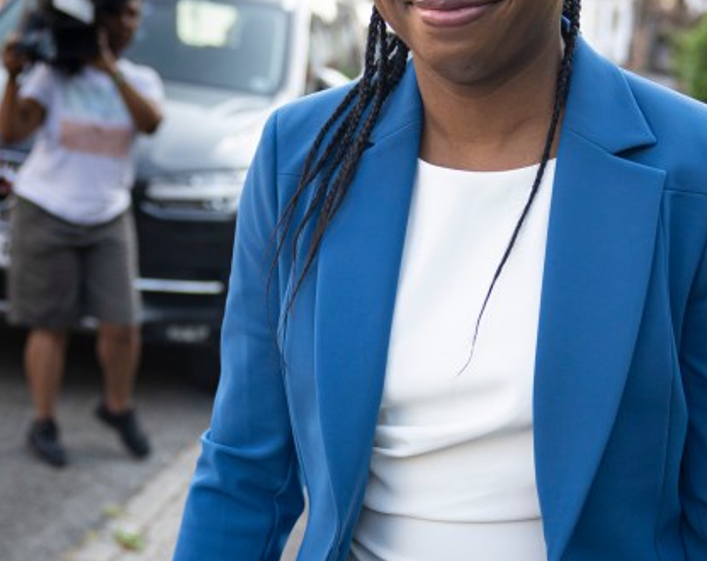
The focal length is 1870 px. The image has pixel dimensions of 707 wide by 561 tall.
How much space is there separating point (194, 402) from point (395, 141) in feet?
23.5

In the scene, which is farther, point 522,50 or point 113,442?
point 113,442

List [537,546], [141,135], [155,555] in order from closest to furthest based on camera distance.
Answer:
[537,546] < [155,555] < [141,135]

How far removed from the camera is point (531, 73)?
2.01m

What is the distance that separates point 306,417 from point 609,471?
1.10 ft

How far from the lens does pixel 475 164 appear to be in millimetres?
2010

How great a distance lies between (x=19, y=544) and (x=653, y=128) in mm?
4802

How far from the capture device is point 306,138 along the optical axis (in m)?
2.13

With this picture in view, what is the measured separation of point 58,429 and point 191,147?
1681mm

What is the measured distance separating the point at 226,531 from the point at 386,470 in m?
0.22

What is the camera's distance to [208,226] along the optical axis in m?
8.64

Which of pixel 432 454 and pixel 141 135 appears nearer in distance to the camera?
pixel 432 454

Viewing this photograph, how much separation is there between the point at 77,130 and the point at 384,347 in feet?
18.5

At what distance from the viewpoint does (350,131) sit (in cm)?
209

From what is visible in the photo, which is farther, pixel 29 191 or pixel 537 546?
pixel 29 191

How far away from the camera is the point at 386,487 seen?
197 cm

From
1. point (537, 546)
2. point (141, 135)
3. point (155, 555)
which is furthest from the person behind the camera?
point (141, 135)

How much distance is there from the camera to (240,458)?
6.88 feet

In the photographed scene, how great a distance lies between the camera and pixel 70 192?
743cm

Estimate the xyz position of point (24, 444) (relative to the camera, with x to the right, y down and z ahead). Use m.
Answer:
(-1.39, 0.69, 7.82)

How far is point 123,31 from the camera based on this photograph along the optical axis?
754 centimetres

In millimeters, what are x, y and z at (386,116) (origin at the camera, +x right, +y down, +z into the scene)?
(36, -181, 2069)

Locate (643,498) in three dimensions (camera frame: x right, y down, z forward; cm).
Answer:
(29, 22, 190)
